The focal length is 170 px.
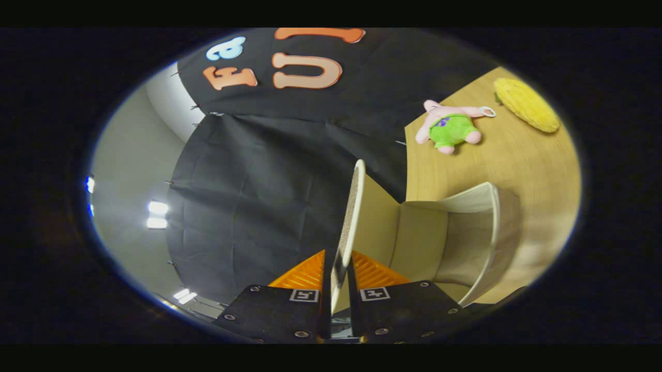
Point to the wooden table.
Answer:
[522,166]

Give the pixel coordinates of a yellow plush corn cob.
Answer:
[526,105]

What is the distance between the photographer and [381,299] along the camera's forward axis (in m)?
0.065

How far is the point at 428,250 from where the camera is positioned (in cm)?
28.9

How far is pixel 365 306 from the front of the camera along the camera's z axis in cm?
6.1

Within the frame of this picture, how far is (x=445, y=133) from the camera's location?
0.316 meters

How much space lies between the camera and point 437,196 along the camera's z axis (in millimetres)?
415

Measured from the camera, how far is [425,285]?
0.228 feet

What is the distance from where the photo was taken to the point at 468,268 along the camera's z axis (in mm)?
231

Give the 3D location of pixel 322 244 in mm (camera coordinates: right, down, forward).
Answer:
(-60, 282, 768)

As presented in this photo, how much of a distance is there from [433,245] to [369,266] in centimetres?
26.8

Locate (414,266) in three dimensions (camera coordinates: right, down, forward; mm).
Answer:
(148, 159, 268)

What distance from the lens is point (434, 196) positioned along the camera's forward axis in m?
0.428

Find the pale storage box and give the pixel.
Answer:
(486, 232)

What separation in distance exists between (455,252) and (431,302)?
32.6cm
